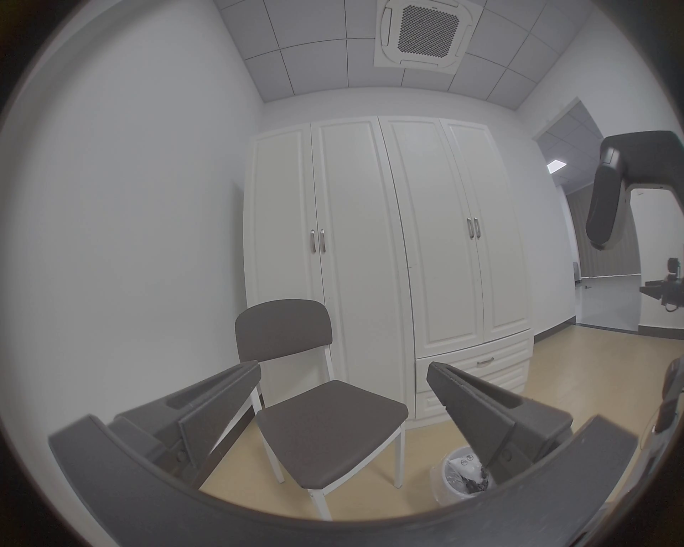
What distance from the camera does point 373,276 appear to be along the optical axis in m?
0.836

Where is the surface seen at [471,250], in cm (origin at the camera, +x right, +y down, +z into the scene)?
(66.0, -12.0, 81.8)

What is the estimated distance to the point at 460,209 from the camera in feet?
2.722

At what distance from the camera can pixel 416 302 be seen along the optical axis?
0.821m

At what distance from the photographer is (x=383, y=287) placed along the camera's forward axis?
83.2cm

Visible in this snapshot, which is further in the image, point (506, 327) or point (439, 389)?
point (506, 327)

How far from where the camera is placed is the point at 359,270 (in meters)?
0.841

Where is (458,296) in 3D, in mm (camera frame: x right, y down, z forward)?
(574, 106, 813)

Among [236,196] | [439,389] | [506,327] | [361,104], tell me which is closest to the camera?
[439,389]

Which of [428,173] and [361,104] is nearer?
[428,173]

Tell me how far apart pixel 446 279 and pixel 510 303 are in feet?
1.471

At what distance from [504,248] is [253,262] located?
133.9 centimetres

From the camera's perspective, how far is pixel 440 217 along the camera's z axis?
0.833 meters

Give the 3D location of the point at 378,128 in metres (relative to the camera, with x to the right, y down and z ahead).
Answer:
(0.209, -0.831, 0.873)

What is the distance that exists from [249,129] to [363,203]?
145.5 centimetres

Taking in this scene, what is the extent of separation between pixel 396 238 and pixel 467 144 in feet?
2.635

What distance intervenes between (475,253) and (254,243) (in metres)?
1.124

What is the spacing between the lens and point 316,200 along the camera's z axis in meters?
0.867

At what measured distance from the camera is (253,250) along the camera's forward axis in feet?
2.855

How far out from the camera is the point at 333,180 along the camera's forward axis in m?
0.869

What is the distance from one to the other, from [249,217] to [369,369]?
3.173 feet

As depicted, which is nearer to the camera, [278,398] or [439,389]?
[439,389]

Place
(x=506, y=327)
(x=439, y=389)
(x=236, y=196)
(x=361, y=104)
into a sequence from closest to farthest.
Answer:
(x=439, y=389) < (x=506, y=327) < (x=236, y=196) < (x=361, y=104)
